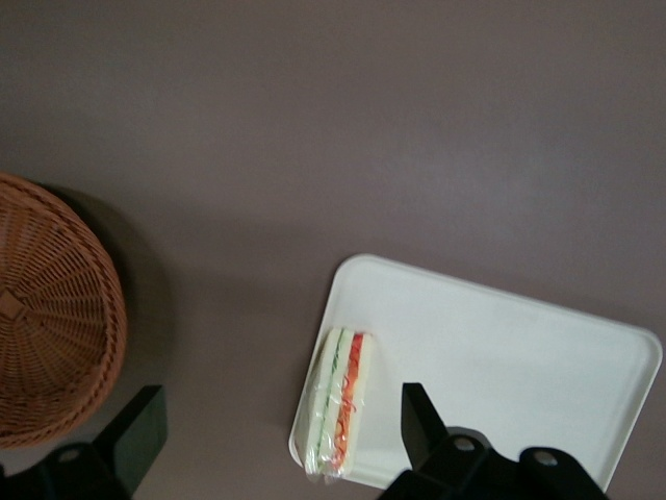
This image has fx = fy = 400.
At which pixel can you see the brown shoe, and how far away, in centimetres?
No brown shoe in view, so I can't say.
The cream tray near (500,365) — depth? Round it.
About 45 centimeters.
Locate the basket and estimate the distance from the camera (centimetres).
(52,324), 44 centimeters
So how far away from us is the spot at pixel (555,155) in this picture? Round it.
It's about 42 centimeters away.
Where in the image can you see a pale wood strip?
I can't answer that: there isn't a pale wood strip in the photo.
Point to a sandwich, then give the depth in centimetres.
(338,400), 42 centimeters
